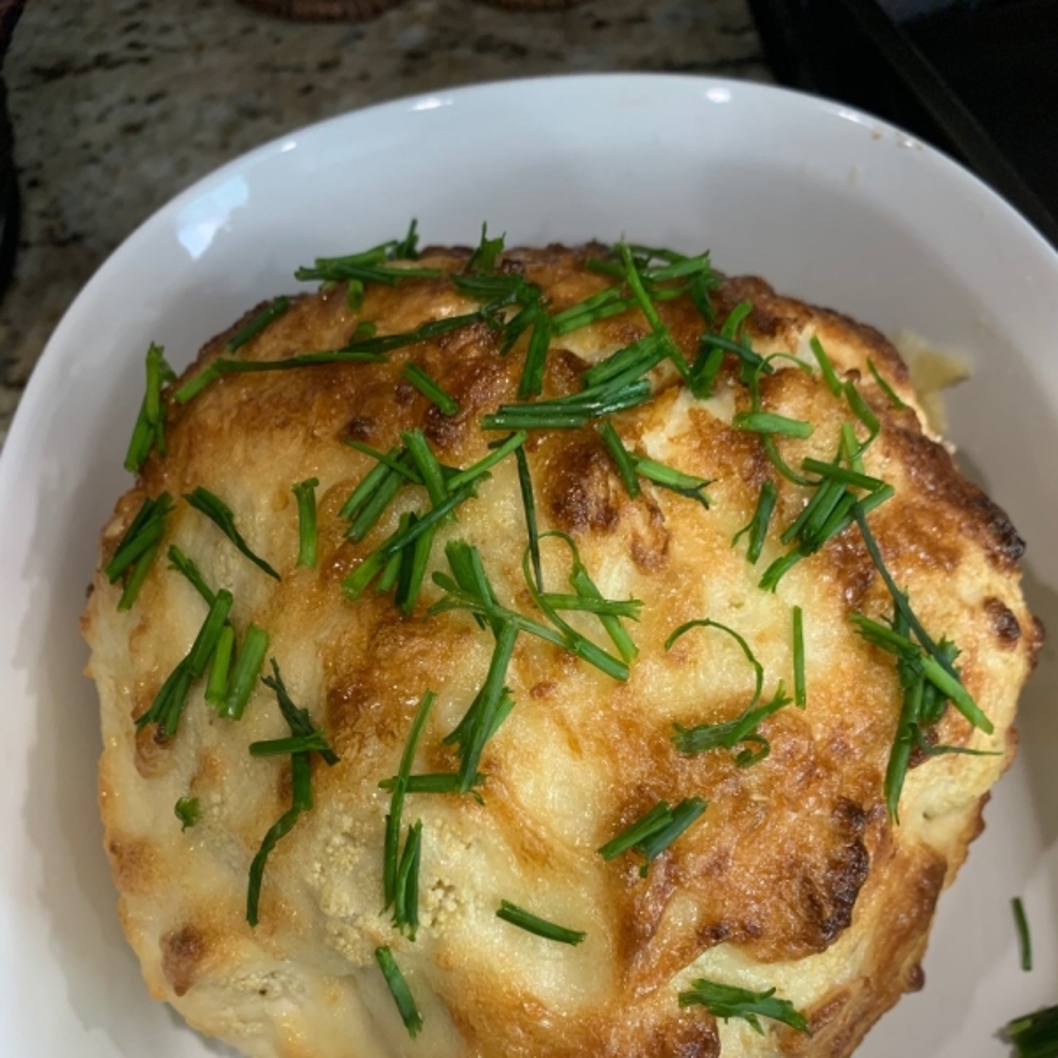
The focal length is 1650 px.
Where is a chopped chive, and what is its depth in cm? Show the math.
Pixel: (399, 799)
Endpoints: (383, 910), (425, 692)
Span in the image = √((425 − 383)² + (910 − 692)²) = 222 px
Physical span ≈ 3.7 cm
Depth = focal length × physical span / span in the image = 1650 × 3.7 / 222 = 27.5 cm
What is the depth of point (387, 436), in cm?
30.4
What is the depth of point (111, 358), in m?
0.371
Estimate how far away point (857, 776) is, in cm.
29.1
